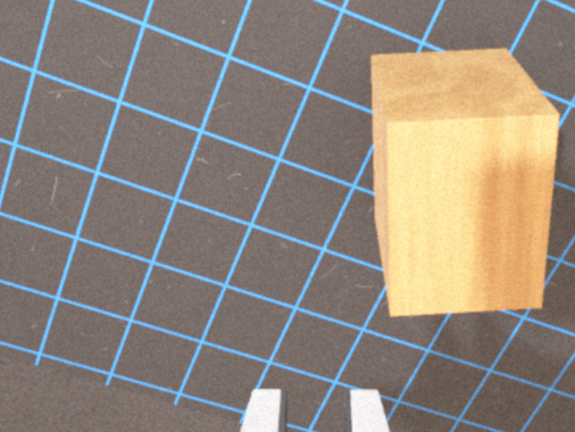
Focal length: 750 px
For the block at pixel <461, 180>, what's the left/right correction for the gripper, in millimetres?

53 millimetres right, approximately.

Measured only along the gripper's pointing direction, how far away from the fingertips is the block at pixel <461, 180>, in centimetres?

14.0 centimetres ahead.

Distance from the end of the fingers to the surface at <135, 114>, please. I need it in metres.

Approximately 0.238 metres.

